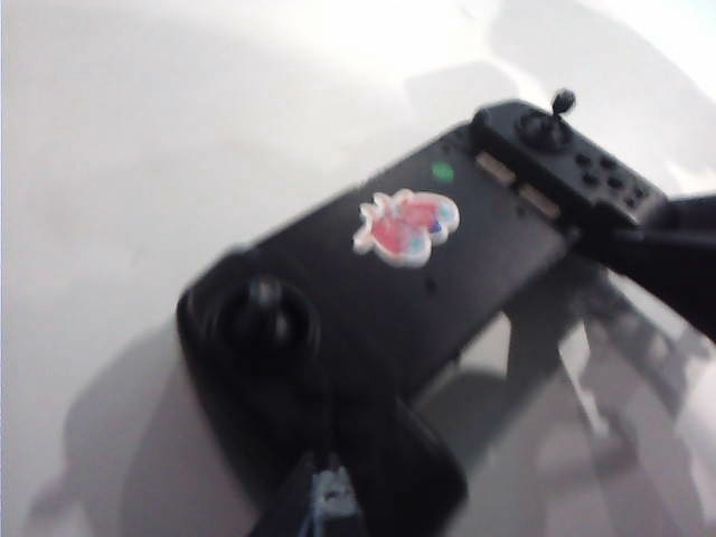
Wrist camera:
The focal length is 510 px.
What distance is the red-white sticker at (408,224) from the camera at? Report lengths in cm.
~20.7cm
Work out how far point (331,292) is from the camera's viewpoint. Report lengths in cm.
~17.9cm
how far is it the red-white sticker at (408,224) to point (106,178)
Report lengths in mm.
~125mm
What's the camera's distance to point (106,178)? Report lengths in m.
~0.209m
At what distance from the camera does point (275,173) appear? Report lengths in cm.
~23.7cm
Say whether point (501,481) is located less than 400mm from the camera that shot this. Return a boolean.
true
